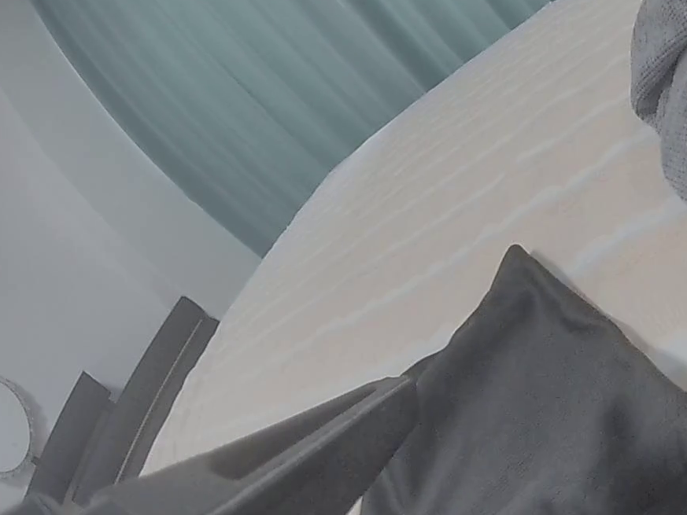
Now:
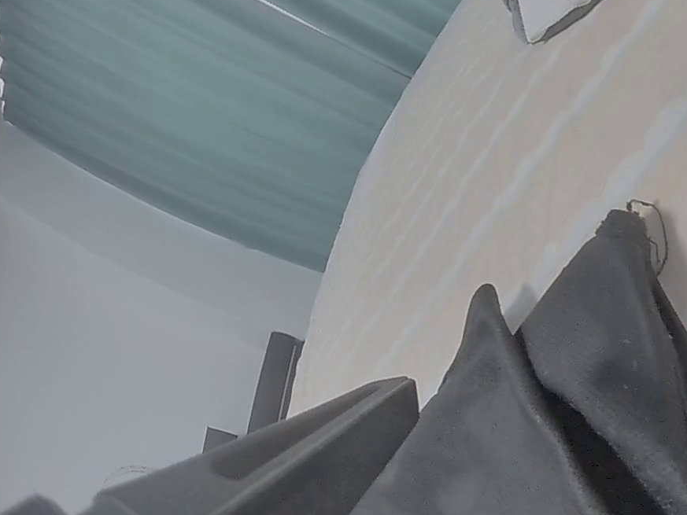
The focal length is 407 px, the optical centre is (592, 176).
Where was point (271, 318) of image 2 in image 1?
[188, 280]
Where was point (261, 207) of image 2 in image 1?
[219, 165]
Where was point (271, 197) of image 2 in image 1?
[233, 160]
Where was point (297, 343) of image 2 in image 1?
[206, 320]
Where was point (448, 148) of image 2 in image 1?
[466, 280]
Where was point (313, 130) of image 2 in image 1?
[300, 109]
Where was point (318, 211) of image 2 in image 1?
[275, 192]
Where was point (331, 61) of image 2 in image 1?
[345, 45]
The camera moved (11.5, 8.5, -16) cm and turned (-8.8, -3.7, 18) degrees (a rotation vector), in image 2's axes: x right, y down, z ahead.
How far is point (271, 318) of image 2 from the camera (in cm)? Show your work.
Same point in image 1: (188, 280)
Lens distortion: too large to triangulate
Estimated depth: about 198.9 cm
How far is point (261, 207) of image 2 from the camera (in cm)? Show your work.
Same point in image 1: (219, 165)
Lens distortion: too large to triangulate
Estimated depth: about 191.4 cm
